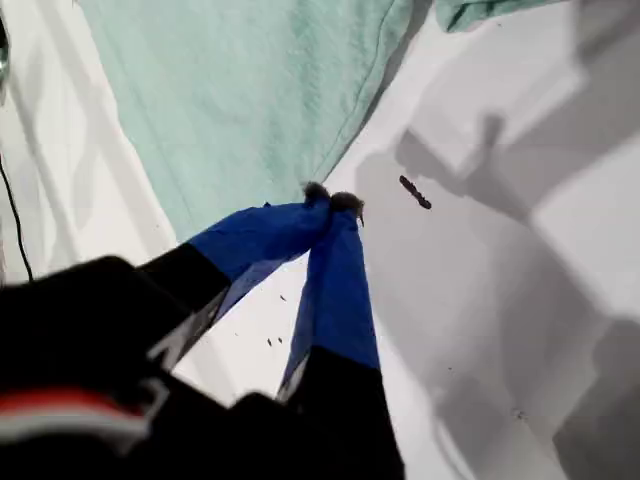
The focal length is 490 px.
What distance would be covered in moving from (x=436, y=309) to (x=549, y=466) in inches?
2.33

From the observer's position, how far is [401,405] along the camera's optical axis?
0.641ft

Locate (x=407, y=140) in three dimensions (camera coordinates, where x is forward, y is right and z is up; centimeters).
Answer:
(17.5, 3.2, 3.6)

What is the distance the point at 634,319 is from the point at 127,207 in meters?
0.31

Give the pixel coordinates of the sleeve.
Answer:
(479, 11)

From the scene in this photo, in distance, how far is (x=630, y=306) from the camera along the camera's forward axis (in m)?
0.13

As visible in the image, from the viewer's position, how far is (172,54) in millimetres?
278

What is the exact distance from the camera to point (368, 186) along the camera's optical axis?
19.0cm

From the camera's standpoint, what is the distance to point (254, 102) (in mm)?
235

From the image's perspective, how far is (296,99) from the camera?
0.698 feet

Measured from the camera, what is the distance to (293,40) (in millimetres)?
210

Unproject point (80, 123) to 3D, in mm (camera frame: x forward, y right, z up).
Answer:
(374, -178, 89)

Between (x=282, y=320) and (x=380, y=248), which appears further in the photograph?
(x=282, y=320)

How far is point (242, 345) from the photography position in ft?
0.89

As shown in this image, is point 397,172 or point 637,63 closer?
point 637,63

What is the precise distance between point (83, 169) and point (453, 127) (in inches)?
12.49

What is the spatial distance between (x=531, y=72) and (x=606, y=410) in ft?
0.33

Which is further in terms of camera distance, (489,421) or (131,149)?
(131,149)
